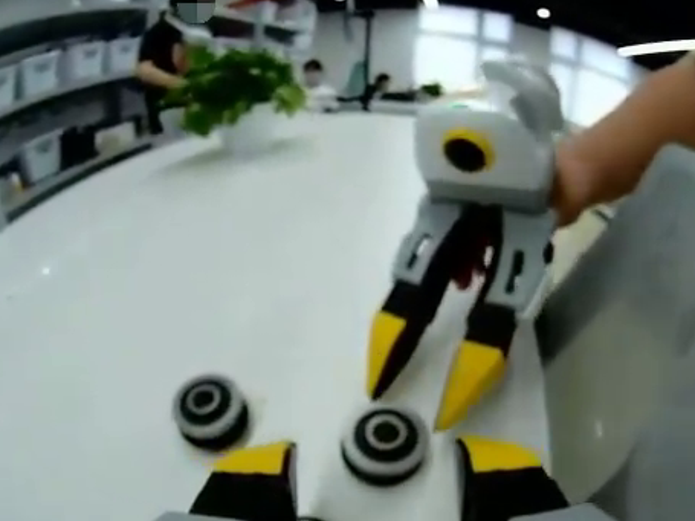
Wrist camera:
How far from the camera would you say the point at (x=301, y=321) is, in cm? 23.4
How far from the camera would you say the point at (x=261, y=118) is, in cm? 72.5
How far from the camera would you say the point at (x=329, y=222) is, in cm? 38.5
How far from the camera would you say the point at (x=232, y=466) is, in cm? 8.2
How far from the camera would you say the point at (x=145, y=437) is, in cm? 14.3
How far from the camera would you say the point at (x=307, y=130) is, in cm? 106.3
